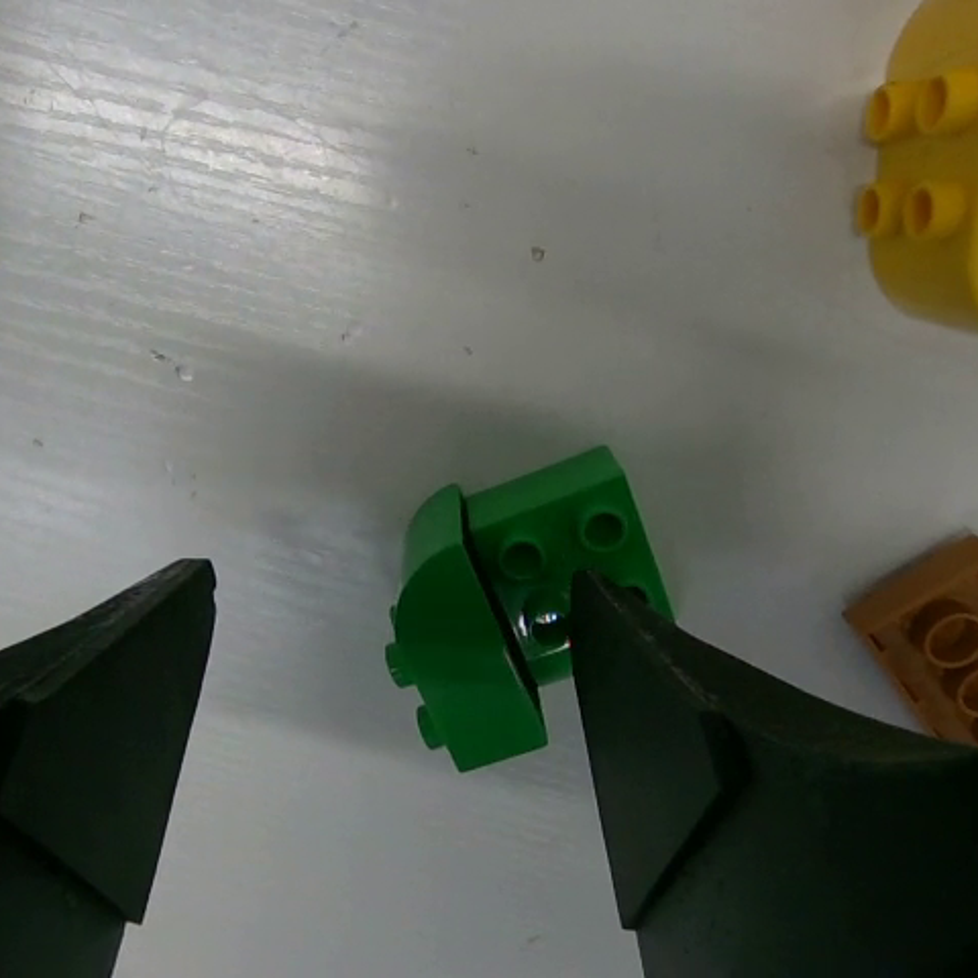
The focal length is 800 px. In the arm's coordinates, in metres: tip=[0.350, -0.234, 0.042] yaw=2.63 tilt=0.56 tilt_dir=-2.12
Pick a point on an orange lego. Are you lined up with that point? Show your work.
Orange lego: at (954, 630)
Where the gripper would land: (386, 567)
Gap right in the image ≈ 0.123 m
Gap up in the image ≈ -0.019 m
Image right, in the arm's axes = (cos(yaw), sin(yaw)) = (cos(2.63), sin(2.63)) = (-0.872, 0.490)
Image up, in the arm's axes = (-sin(yaw), cos(yaw)) = (-0.490, -0.872)
Move = gap right × image right + gap up × image up = 0.123 × (-0.872, 0.490) + (-0.019) × (-0.490, -0.872) = (-0.098, 0.077) m
Target = tip + move = (0.350, -0.234) + (-0.098, 0.077) = (0.252, -0.157) m
Length of the move = √((-0.098)² + 0.077²) = 0.125 m
Lined up (within 0.02 m)? 0.125 ≥ 0.02, so no
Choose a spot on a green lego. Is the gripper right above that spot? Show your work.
Green lego: at (492, 559)
Where the gripper would land: (386, 567)
Gap right in the image ≈ 0.021 m
Gap up in the image ≈ 0.004 m
Image right, in the arm's axes = (cos(yaw), sin(yaw)) = (cos(2.63), sin(2.63)) = (-0.872, 0.490)
Image up, in the arm's axes = (-sin(yaw), cos(yaw)) = (-0.490, -0.872)
Move = gap right × image right + gap up × image up = 0.021 × (-0.872, 0.490) + 0.004 × (-0.490, -0.872) = (-0.020, 0.007) m
Target = tip + move = (0.350, -0.234) + (-0.020, 0.007) = (0.330, -0.227) m
Length of the move = √((-0.020)² + 0.007²) = 0.021 m
Lined up (within 0.02 m)? 0.021 ≥ 0.02, so no
